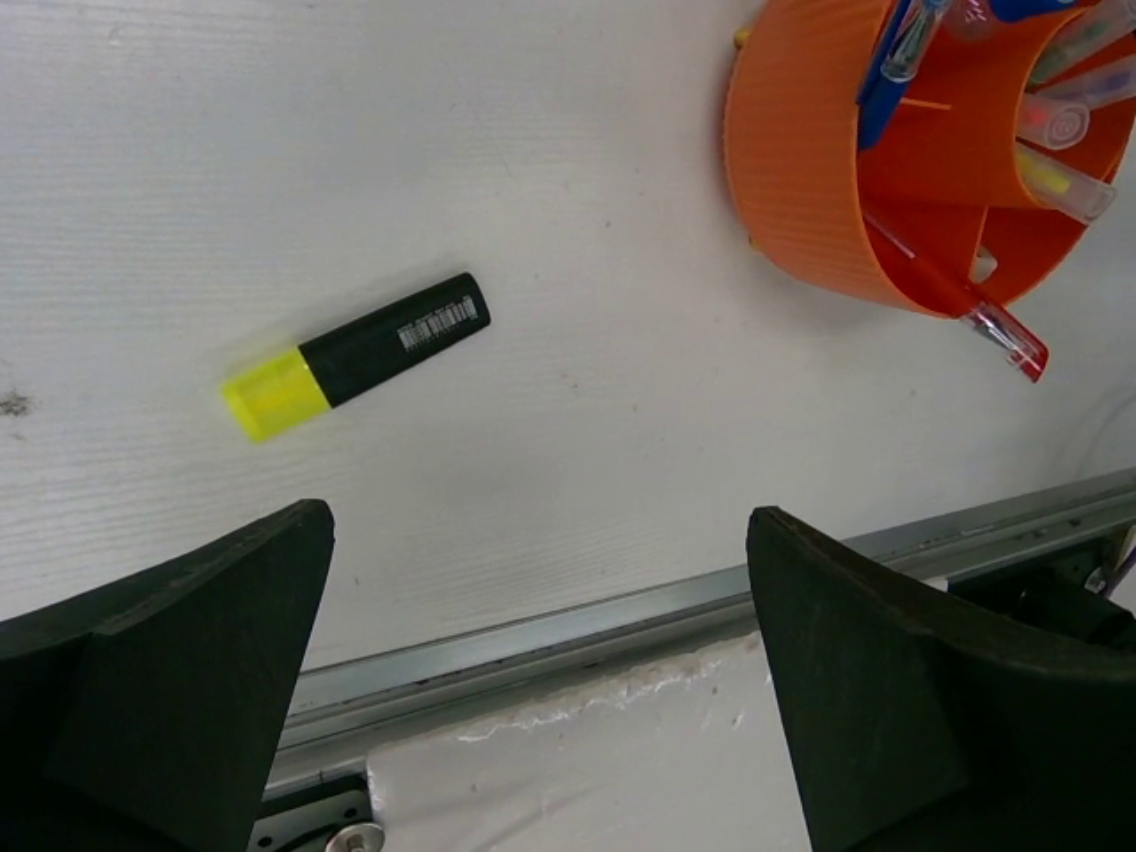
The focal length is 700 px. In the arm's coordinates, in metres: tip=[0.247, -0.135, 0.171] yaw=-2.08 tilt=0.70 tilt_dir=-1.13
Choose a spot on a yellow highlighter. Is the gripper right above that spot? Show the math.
Yellow highlighter: at (357, 355)
Where the gripper would land: (388, 373)
Error right in the picture ≈ -0.012 m
Error up in the picture ≈ 0.008 m
Picture right, in the arm's axes = (cos(yaw), sin(yaw)) = (cos(-2.08), sin(-2.08)) = (-0.487, -0.873)
Picture up, in the arm's axes = (-sin(yaw), cos(yaw)) = (0.873, -0.487)
Move = error right × picture right + error up × picture up = -0.012 × (-0.487, -0.873) + 0.008 × (0.873, -0.487) = (0.013, 0.007) m
New position = tip + move = (0.247, -0.135) + (0.013, 0.007) = (0.260, -0.128) m
Distance to move = √(0.013² + 0.007²) = 0.015 m
Lined up (within 0.02 m)? 0.015 < 0.02, so yes
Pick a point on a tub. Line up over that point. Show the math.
Tub: at (808, 169)
Where the gripper would land: (388, 373)
Error right in the picture ≈ 0.147 m
Error up in the picture ≈ 0.076 m
Picture right, in the arm's axes = (cos(yaw), sin(yaw)) = (cos(-2.08), sin(-2.08)) = (-0.487, -0.873)
Picture up, in the arm's axes = (-sin(yaw), cos(yaw)) = (0.873, -0.487)
Move = error right × picture right + error up × picture up = 0.147 × (-0.487, -0.873) + 0.076 × (0.873, -0.487) = (-0.005, -0.165) m
New position = tip + move = (0.247, -0.135) + (-0.005, -0.165) = (0.242, -0.300) m
Distance to move = √((-0.005)² + (-0.165)²) = 0.165 m
Already lined up (within 0.02 m)? 0.165 ≥ 0.02, so no
